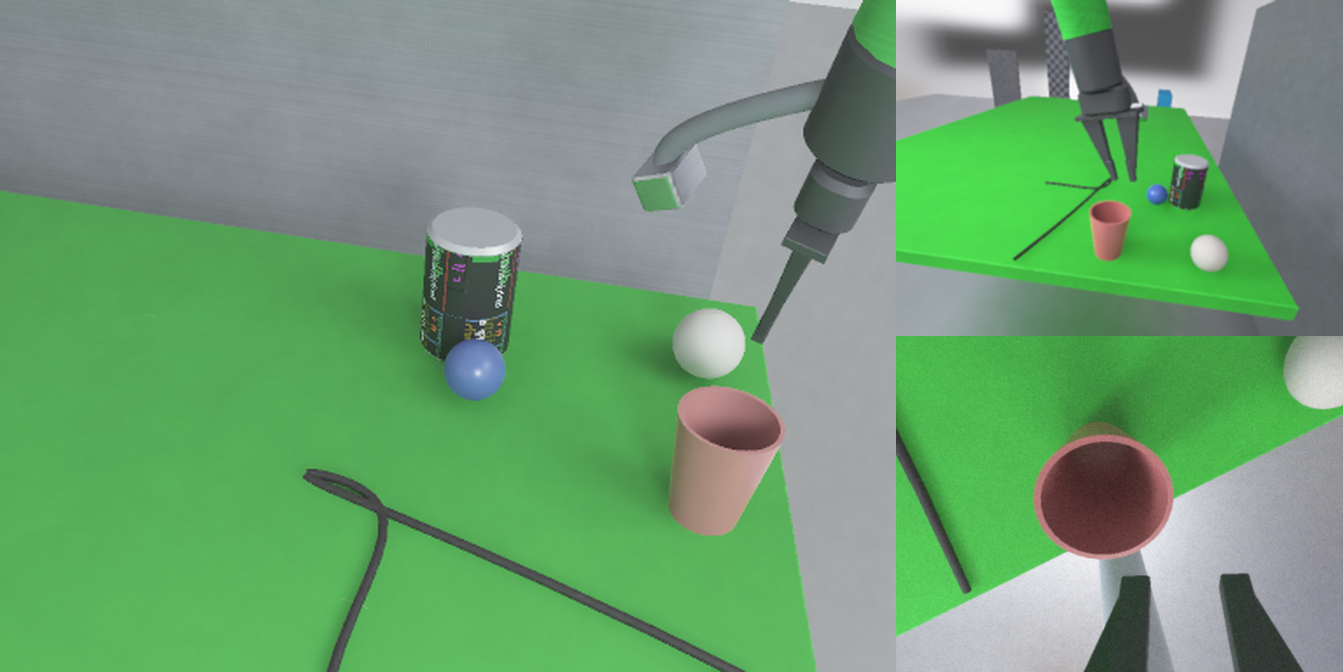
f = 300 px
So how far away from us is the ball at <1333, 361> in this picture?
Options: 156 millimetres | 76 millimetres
156 millimetres
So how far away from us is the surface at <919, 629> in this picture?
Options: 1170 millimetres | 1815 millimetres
1170 millimetres
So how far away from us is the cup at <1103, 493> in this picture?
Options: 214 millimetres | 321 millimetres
214 millimetres
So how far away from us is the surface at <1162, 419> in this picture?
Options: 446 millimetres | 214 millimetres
214 millimetres
